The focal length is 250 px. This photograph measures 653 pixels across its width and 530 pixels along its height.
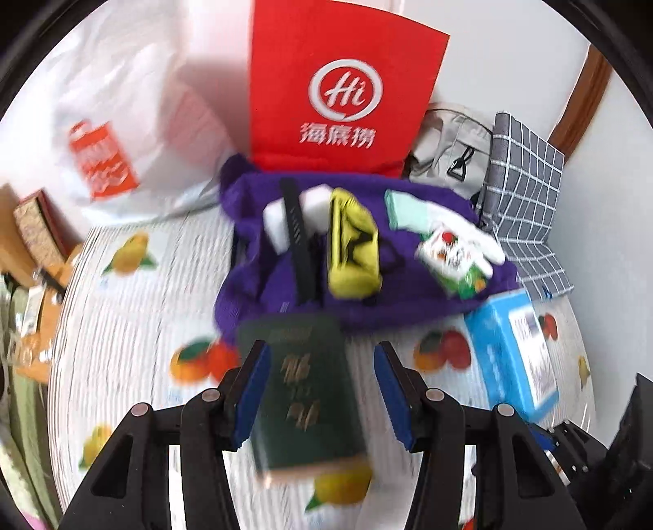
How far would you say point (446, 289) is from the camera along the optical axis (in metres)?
0.28

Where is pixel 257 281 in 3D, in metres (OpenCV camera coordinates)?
(-0.064, -0.001, 0.240)

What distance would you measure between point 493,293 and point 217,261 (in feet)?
1.12

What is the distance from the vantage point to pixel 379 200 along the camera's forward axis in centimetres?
34.8

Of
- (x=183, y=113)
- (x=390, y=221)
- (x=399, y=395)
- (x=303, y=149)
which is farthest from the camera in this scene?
(x=390, y=221)

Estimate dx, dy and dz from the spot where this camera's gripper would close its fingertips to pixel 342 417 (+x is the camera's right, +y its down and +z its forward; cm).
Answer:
(1.3, 5.5, 2.0)

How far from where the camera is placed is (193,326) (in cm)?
22.5

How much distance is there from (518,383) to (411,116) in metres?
0.34

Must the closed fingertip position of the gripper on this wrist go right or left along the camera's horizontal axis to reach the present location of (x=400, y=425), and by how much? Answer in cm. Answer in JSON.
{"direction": "right", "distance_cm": 2.7}

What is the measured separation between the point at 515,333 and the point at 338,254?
0.21m

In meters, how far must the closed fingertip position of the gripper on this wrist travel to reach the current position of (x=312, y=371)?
0.04

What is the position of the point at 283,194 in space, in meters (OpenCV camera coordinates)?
(-0.040, -0.090, 0.241)

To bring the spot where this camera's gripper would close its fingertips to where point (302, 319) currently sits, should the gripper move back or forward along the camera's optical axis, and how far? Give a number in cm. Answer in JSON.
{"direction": "forward", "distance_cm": 5.2}

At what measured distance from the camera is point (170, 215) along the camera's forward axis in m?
0.27

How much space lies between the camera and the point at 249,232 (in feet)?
0.81

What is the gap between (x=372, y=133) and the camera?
0.927 ft

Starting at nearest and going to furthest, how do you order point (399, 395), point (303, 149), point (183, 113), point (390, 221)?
point (399, 395)
point (183, 113)
point (303, 149)
point (390, 221)

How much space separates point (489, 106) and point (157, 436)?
0.64 meters

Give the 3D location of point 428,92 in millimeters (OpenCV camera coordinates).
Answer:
(135, -243, 229)

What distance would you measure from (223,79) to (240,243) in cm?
27.0

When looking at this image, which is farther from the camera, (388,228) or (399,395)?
(388,228)

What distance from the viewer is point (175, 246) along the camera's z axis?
0.27 m

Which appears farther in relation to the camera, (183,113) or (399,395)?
(183,113)

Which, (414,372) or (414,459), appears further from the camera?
(414,459)

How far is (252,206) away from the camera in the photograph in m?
0.29

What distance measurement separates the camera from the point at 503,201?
0.30 m
